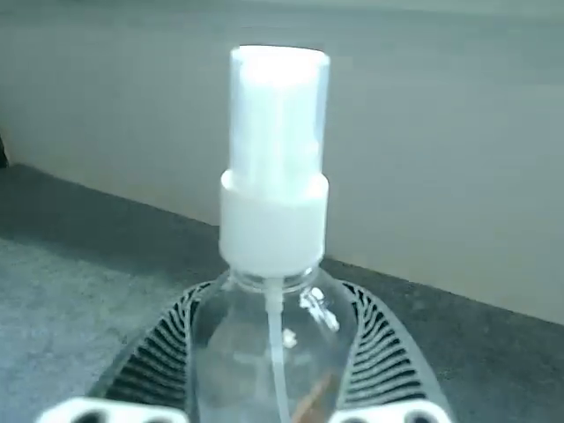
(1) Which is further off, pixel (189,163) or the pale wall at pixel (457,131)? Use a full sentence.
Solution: Of the two, pixel (189,163) and the pale wall at pixel (457,131), the farther is pixel (189,163).
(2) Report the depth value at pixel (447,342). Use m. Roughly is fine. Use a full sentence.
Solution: The distance from the camera to pixel (447,342) is 0.31 metres.
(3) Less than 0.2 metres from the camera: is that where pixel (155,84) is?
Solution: no
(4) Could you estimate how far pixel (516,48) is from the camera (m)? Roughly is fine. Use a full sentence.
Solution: Relative to the camera, pixel (516,48) sits at a depth of 0.27 metres.
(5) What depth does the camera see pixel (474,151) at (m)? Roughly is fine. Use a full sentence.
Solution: Pixel (474,151) lies at roughly 0.31 metres from the camera.
